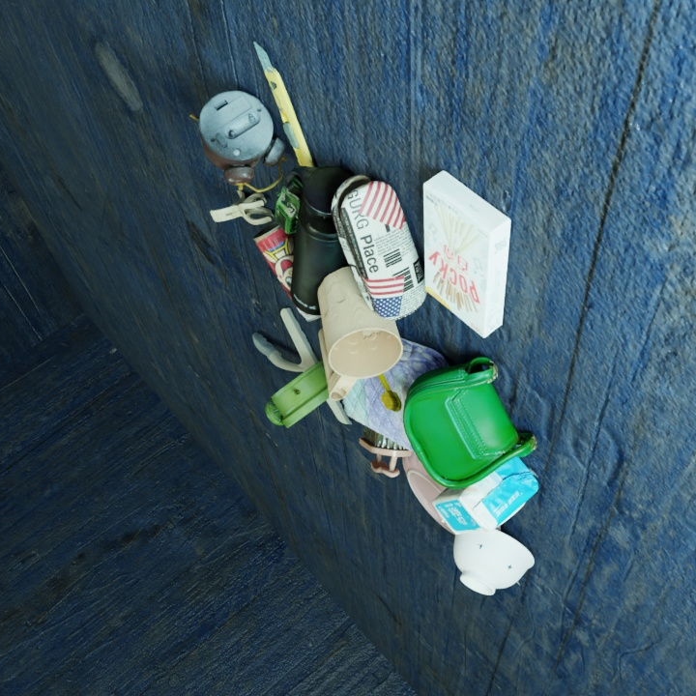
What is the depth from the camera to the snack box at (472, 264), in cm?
82.1
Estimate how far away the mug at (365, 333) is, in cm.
102.2
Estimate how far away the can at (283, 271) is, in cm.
117.2
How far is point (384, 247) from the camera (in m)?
0.871
